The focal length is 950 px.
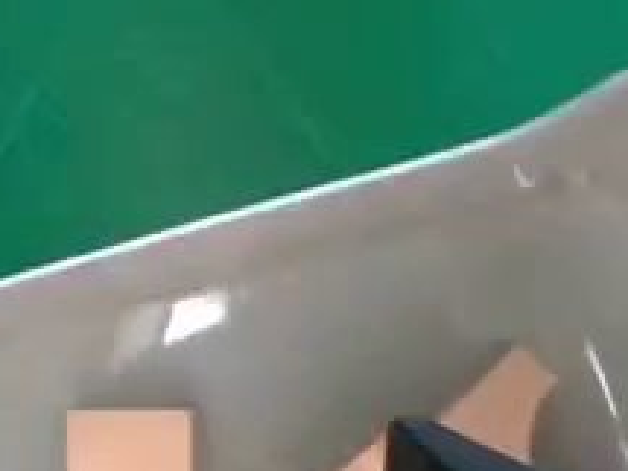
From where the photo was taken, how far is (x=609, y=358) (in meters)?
0.223

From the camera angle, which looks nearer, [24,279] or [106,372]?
[24,279]

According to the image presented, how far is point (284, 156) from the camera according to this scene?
235 millimetres

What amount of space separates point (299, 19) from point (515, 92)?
0.173 feet

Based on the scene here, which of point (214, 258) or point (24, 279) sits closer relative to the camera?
point (24, 279)

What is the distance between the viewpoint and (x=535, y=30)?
23.6 cm

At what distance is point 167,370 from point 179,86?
0.070 meters

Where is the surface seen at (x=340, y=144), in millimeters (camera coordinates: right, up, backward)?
(5, 21, -235)

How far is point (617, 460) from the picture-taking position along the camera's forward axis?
0.221 m

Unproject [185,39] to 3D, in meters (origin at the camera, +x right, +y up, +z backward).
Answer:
(-0.033, 0.048, -0.239)

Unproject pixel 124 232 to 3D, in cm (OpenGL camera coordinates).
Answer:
(-4.8, 0.1, -23.4)

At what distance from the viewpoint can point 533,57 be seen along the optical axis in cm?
23.6

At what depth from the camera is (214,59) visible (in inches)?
9.37

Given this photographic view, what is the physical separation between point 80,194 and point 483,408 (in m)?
0.109

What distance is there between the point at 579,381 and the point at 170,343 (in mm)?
92

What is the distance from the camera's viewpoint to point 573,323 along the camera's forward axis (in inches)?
8.84

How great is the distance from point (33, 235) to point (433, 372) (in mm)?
103

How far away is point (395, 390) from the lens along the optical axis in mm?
225

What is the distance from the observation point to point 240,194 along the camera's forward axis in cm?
23.4

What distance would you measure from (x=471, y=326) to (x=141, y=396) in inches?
3.08
